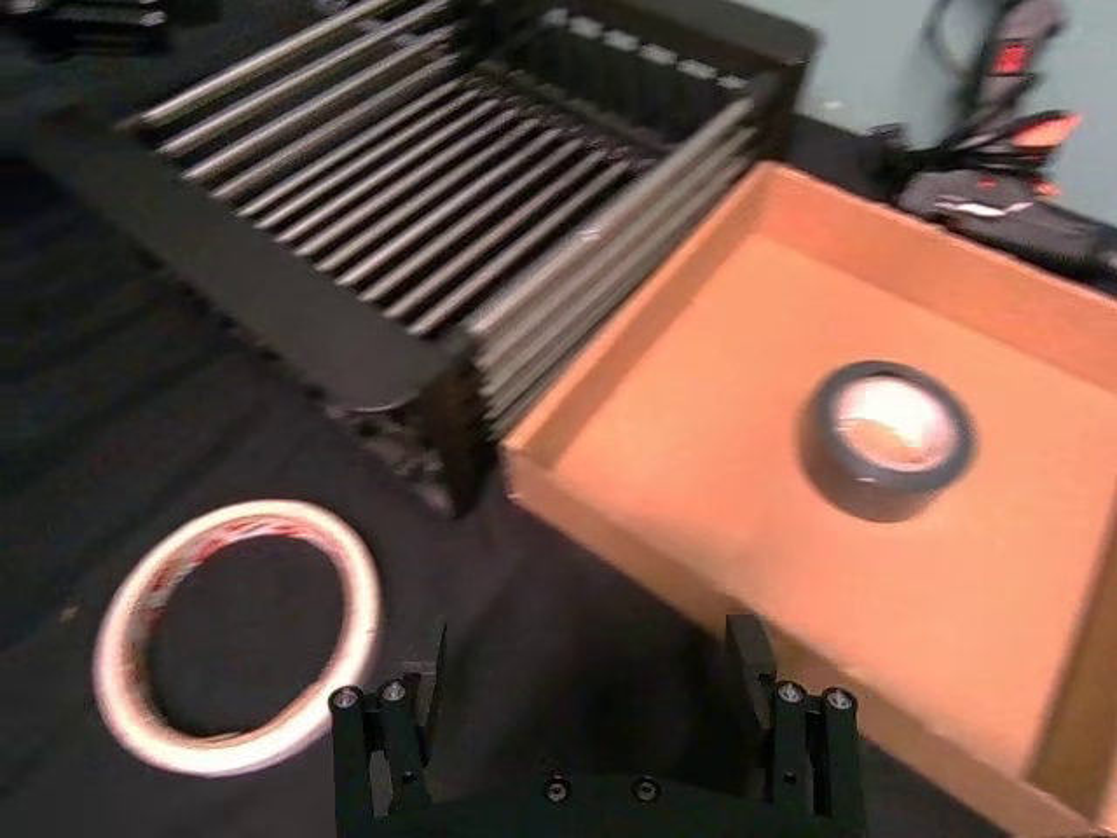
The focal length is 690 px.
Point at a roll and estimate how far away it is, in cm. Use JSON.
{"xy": [885, 435], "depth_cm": 28.4}
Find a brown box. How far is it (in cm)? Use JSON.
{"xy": [964, 615], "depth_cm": 24.2}
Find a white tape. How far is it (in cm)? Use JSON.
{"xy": [130, 714], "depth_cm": 21.7}
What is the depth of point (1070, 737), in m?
0.205
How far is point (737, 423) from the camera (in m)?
0.289
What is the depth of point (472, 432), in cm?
24.4
